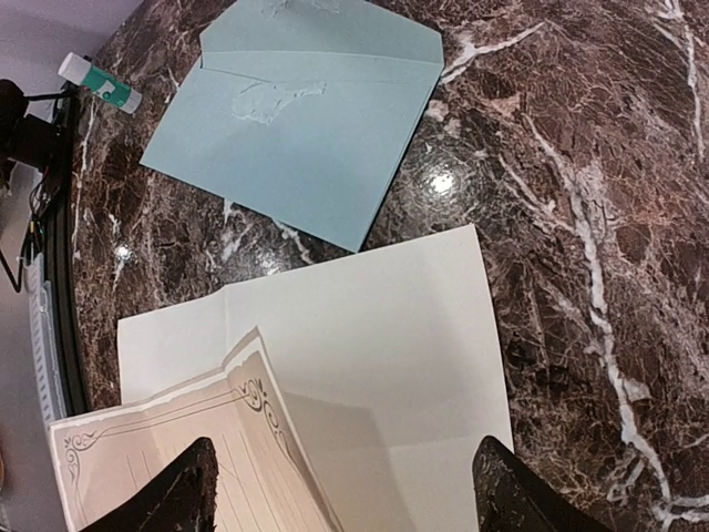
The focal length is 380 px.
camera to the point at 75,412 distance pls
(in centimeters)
About 26.6cm
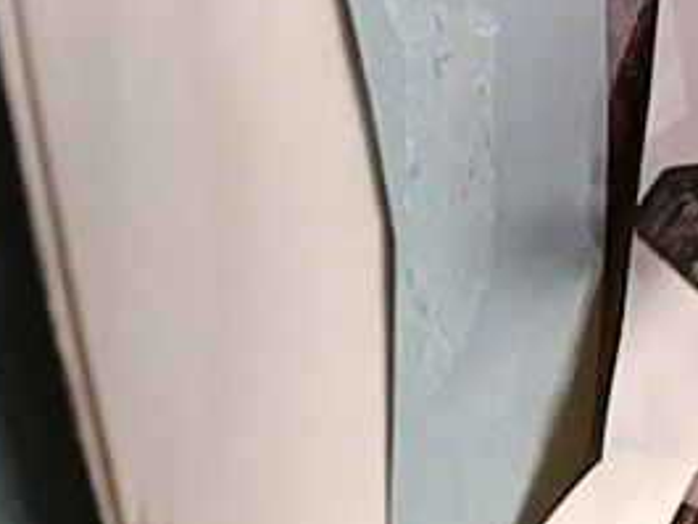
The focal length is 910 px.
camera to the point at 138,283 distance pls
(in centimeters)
About 8.2cm
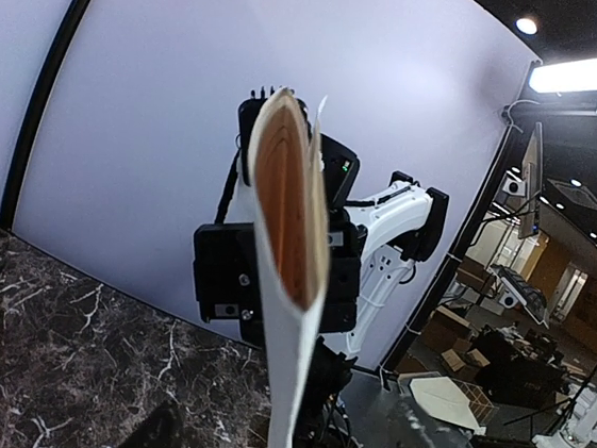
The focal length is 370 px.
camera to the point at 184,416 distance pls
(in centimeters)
About 47.1cm
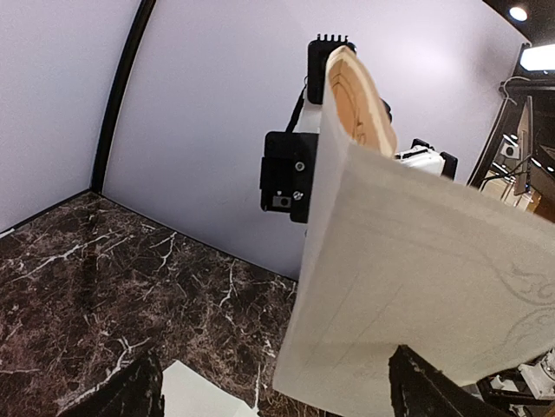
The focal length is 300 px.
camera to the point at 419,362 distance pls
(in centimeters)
About 7.6cm
